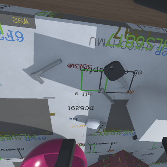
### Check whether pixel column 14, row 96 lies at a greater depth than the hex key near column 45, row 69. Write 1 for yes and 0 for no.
1

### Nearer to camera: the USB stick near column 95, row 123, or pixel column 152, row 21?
USB stick near column 95, row 123

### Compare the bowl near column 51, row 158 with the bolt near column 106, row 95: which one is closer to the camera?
bolt

